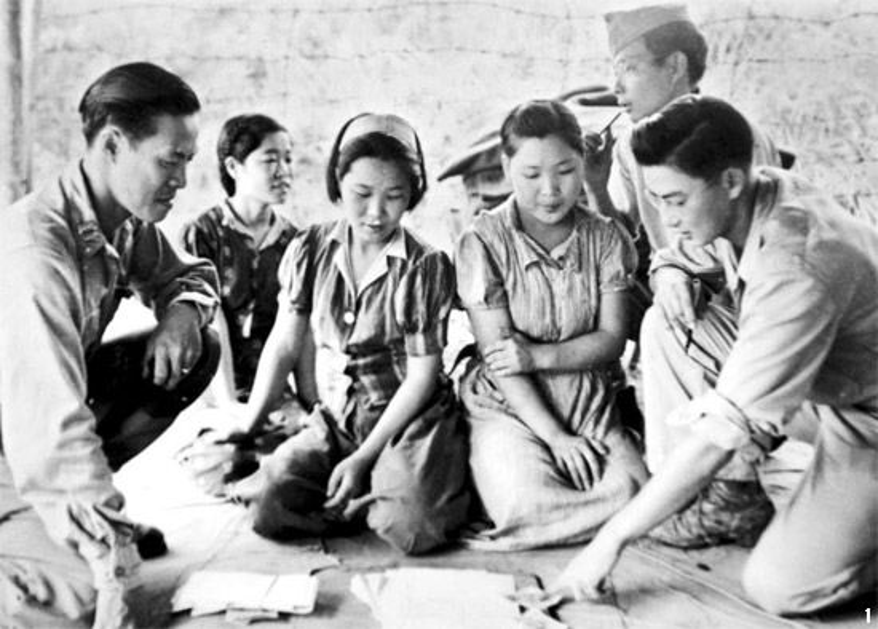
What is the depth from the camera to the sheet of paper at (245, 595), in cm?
214.6
